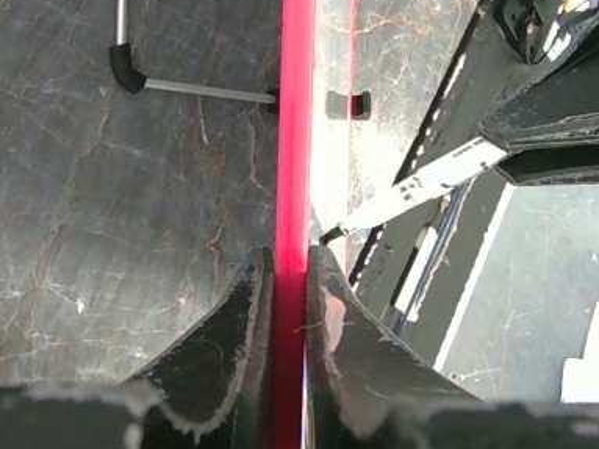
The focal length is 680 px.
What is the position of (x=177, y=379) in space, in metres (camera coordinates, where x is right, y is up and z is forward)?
(-0.015, -0.018, 0.082)

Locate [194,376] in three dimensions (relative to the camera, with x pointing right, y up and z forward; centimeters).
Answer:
(-1.3, -1.8, 8.3)

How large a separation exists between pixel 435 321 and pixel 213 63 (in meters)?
0.28

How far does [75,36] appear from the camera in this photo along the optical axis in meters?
0.32

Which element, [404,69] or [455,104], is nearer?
[404,69]

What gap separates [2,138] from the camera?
298 mm

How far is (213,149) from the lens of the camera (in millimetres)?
375

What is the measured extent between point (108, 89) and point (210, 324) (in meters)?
0.25

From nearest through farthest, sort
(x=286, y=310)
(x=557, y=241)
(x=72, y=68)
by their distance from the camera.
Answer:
(x=286, y=310), (x=72, y=68), (x=557, y=241)

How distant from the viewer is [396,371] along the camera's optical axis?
83 mm

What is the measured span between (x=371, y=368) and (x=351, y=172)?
37.2cm

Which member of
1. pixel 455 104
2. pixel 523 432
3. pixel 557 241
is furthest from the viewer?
pixel 557 241

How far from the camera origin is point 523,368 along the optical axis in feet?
2.07

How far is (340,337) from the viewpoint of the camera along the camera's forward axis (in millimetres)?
96

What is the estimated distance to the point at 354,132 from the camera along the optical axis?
450 mm

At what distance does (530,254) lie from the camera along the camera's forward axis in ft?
2.05

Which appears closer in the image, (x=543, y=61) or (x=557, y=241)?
(x=543, y=61)

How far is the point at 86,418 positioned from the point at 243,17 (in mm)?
368

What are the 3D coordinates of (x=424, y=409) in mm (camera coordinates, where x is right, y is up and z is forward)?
(6, -9, 35)

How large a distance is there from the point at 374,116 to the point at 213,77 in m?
0.14

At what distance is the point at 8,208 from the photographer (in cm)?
30.3

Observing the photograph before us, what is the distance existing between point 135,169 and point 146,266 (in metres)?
0.05

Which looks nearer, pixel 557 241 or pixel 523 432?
pixel 523 432
